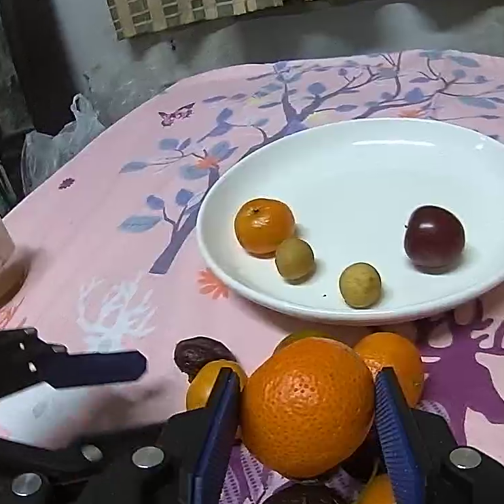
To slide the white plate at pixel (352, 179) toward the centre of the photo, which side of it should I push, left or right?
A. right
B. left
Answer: A. right
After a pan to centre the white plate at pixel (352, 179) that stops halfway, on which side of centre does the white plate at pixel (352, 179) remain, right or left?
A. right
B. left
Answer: A. right
